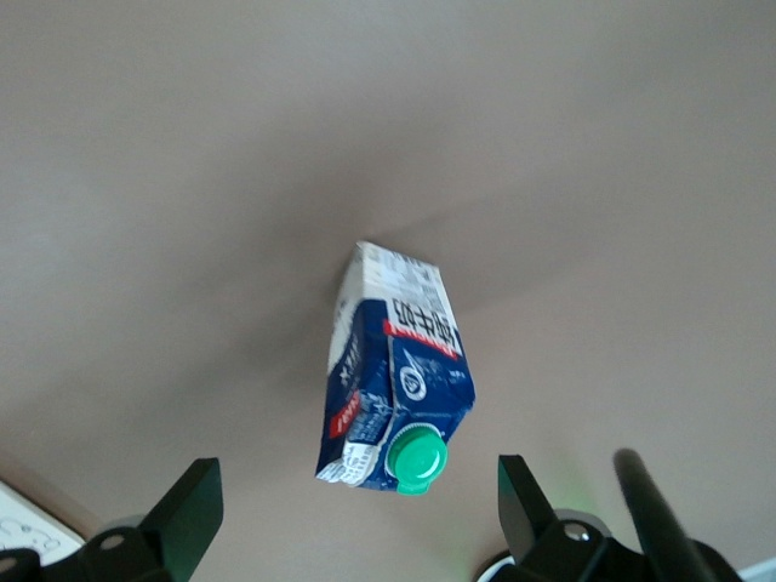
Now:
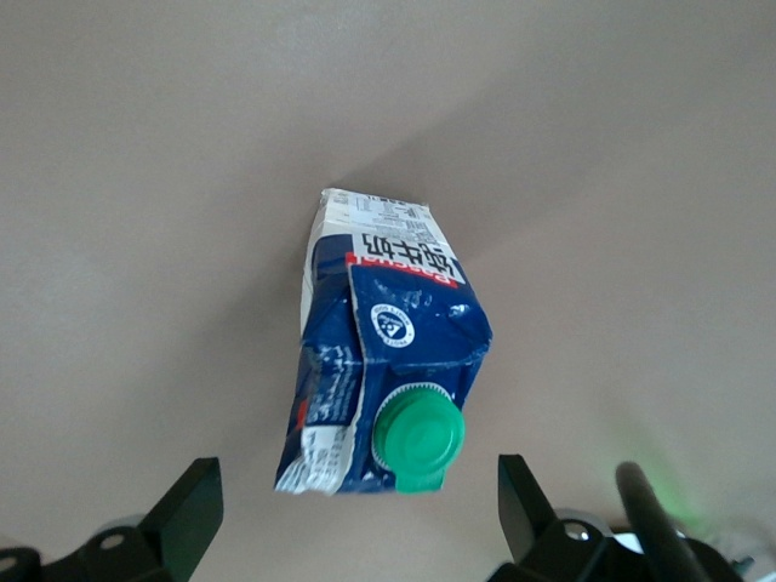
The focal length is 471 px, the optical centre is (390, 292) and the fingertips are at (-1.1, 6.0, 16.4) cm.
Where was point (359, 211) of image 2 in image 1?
[388, 271]
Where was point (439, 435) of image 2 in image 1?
[430, 460]
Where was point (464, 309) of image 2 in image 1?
[459, 376]
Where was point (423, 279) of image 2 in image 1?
[435, 351]
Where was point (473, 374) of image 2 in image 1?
[458, 422]
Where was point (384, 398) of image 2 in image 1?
[399, 430]
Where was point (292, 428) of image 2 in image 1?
[327, 434]
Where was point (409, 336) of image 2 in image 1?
[422, 393]
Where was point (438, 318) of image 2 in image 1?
[441, 381]
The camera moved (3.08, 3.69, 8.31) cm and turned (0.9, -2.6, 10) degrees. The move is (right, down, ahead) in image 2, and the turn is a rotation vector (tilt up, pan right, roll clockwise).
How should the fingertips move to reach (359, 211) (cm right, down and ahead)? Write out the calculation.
Match in image 1: (388, 271)
Lens distortion: small
With the camera's turn undone = (388, 271) rotated by (-0.9, 2.6, -10) degrees = (406, 277)
Shift in y = 277 - 211 = 66 px
Pixels from centre = 277 - 292 = -15 px
Depth = (focal length · move down - pixels from centre · move ahead) / shift = (471 · 3.69 - (-15) · 8.31) / 66 = (1737.99 - (-124.65)) / 66 = 1862.64 / 66 = 28.2 cm
Right of the camera = (x - centre x) · depth / focal length = (359 - 390) · 28.2 / 471 = -1.9 cm
Down from the camera = (y - centre y) · depth / focal length = (211 - 292) · 28.2 / 471 = -4.8 cm
From the fingertips = (right, down, depth) - fingertips = (-1.9, -4.8, 28.2) - (-1.1, 6.0, 16.4) = (-0.8, -10.8, 11.8) cm
Is that point where the fingertips would close? no
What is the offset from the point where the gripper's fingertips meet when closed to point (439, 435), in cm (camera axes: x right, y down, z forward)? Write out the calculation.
Match in image 1: (430, 460)
Lens distortion: small
With the camera's turn undone = (430, 460) rotated by (-0.9, 2.6, -10) degrees = (481, 458)
Shift in x = 481 - 439 = 42 px
Pixels from centre = 481 - 390 = 91 px
Depth = (focal length · move right - pixels from centre · move ahead) / shift = (471 · 3.08 - 91 · 8.31) / 42 = (1450.68 - 756.21) / 42 = 694.47 / 42 = 16.5 cm
Right of the camera = (x - centre x) · depth / focal length = (439 - 390) · 16.5 / 471 = 1.7 cm
Down from the camera = (y - centre y) · depth / focal length = (435 - 292) · 16.5 / 471 = 5.0 cm
From the fingertips = (right, down, depth) - fingertips = (1.7, 5.0, 16.5) - (-1.1, 6.0, 16.4) = (2.8, -1.0, 0.1) cm
Is that point where the fingertips would close? maybe
